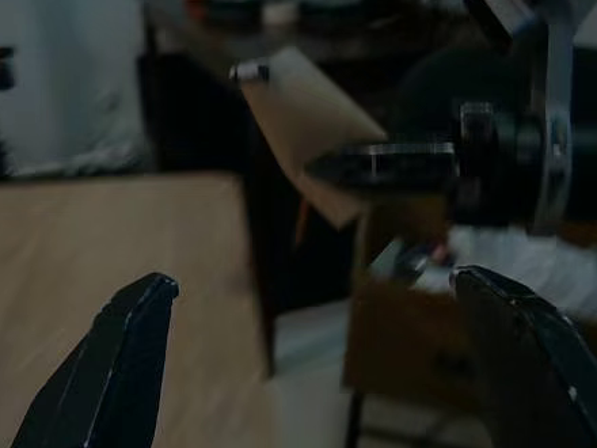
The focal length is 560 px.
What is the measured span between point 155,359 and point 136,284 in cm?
1.4

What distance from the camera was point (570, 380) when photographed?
7.5 centimetres

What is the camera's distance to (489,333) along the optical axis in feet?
0.317

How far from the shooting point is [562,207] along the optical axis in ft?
0.870

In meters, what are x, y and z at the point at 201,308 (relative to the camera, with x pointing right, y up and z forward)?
(-0.064, -0.056, 0.364)

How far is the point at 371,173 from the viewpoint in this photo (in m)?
0.268

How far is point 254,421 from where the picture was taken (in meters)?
0.288

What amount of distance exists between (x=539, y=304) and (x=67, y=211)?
44.2cm

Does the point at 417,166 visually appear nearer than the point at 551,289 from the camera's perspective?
Yes

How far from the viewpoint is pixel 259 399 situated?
11.83 inches

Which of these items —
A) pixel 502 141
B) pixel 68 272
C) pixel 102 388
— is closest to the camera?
pixel 102 388

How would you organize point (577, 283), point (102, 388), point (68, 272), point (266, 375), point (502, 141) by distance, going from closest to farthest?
point (102, 388) → point (502, 141) → point (266, 375) → point (68, 272) → point (577, 283)

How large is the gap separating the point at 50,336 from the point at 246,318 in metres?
0.122

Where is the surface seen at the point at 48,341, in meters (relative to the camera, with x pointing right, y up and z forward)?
(-0.153, -0.072, 0.330)

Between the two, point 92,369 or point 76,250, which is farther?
point 76,250

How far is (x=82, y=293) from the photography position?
370 mm

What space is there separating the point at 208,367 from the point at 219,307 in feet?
0.179

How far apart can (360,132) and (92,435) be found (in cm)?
22.9

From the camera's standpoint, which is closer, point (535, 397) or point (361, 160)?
point (535, 397)

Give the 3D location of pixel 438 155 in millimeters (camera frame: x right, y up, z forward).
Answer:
(65, 32, 258)

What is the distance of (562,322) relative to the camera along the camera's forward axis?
0.278 ft

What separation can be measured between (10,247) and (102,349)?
38.7cm

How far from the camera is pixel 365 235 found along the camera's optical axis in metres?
0.767
